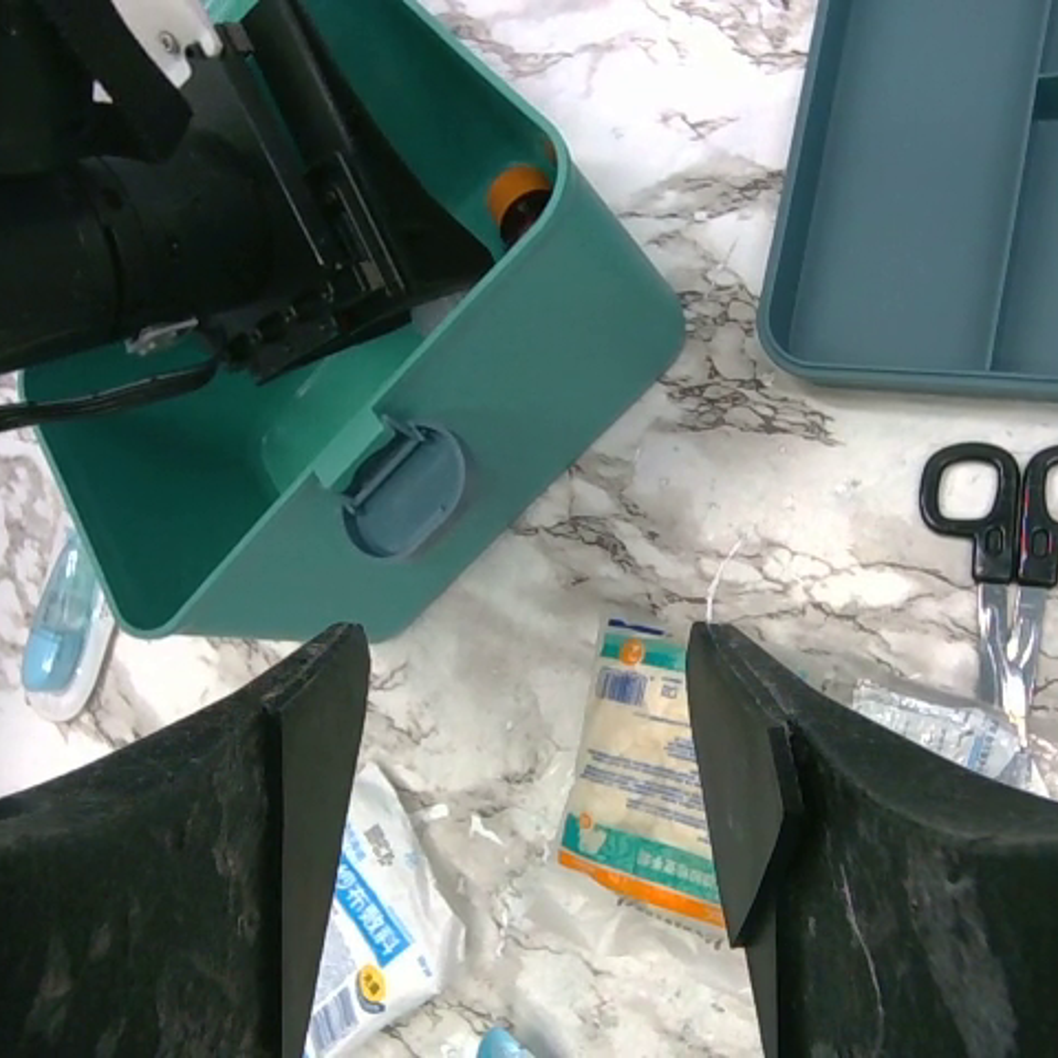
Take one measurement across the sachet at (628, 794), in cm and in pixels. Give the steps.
Actual size ≈ 10.0 cm
Edges: (604, 623), (643, 902)
Size in pixels = √((643 - 604)² + (902 - 623)²) = 282 px
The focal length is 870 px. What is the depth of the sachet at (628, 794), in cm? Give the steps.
Distance = focal length × actual size / size in pixels = 870 × 10.0 / 282 = 30.9 cm
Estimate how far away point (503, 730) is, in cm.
36.2
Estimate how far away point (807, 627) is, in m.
0.31
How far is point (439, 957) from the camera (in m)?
0.34
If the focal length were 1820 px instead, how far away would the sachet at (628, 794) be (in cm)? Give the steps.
Distance = focal length × actual size / size in pixels = 1820 × 10.0 / 282 = 64.5 cm
